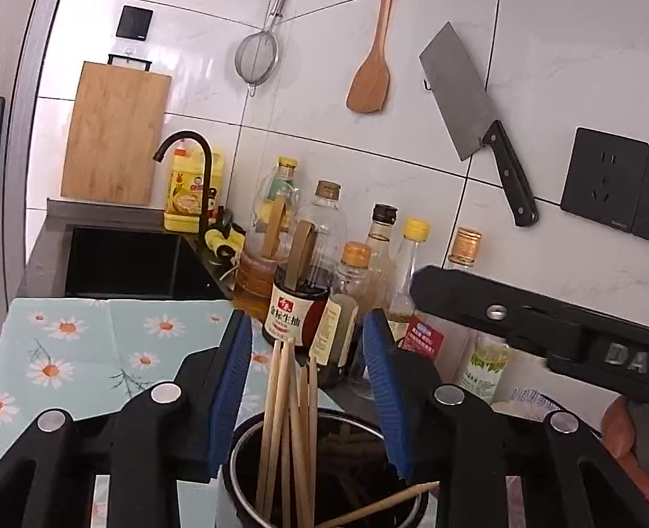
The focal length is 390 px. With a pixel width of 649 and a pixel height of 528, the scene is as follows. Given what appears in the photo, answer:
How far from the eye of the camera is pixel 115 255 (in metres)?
0.932

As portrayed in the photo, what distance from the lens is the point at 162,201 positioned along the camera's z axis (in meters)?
1.034

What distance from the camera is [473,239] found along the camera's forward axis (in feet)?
1.357

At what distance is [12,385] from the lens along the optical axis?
32.6cm

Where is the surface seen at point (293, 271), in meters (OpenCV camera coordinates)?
(-0.044, 0.011, 0.557)

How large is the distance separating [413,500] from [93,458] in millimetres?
162

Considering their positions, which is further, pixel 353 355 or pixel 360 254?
pixel 353 355

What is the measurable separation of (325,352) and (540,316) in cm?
41.2

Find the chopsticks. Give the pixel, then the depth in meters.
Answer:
(287, 440), 0.207 meters

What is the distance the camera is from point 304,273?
0.566 meters

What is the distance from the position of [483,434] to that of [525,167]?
0.402m

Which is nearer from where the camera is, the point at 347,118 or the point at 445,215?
the point at 445,215

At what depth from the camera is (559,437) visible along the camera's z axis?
69 mm

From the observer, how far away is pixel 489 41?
1.355 ft

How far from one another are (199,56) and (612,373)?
111.9 centimetres

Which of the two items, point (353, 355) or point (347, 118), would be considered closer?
point (353, 355)

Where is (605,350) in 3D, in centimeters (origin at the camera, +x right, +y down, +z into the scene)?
(7.9, 2.7, 8.8)

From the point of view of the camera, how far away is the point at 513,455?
0.072m
